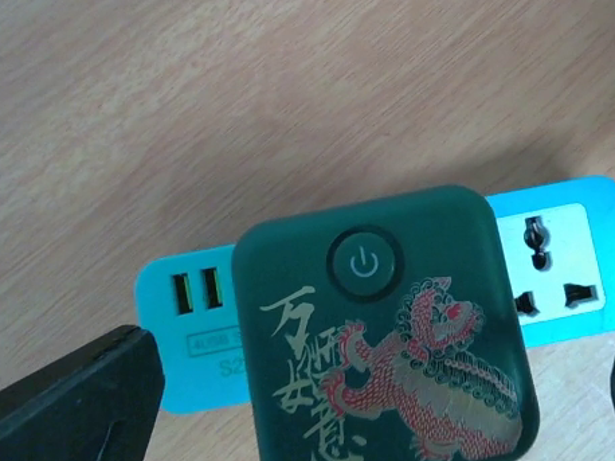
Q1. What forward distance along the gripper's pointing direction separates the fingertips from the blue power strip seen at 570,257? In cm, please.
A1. 7

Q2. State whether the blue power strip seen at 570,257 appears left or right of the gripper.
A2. right

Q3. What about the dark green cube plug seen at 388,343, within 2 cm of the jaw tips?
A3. Yes

